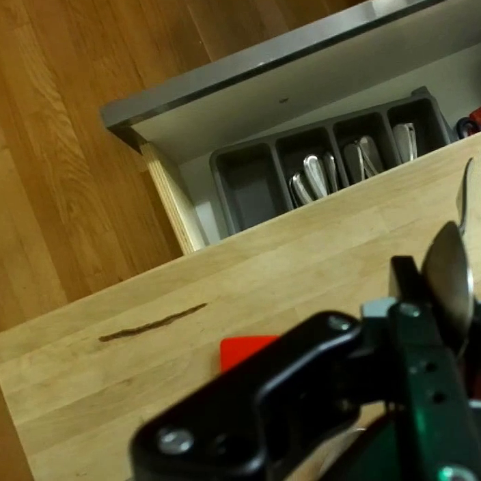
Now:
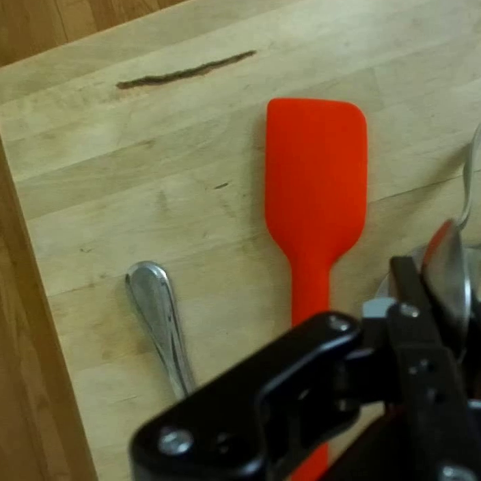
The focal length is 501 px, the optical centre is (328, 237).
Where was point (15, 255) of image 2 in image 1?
out of view
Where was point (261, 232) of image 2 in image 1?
hidden
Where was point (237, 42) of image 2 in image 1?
[192, 298]
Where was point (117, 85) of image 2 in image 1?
[100, 339]
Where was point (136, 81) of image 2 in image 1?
[115, 334]
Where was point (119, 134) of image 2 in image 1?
[104, 377]
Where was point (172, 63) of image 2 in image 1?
[142, 318]
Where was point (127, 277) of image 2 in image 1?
out of view
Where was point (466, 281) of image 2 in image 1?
on the gripper
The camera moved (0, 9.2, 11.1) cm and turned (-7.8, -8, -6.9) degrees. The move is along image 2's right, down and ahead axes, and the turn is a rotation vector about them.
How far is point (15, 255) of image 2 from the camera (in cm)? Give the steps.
Match in image 1: out of view, so can't triangulate
Depth ≈ 129.8 cm
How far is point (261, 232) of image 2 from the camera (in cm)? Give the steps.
Match in image 1: hidden, so can't triangulate
Depth ≈ 28.0 cm
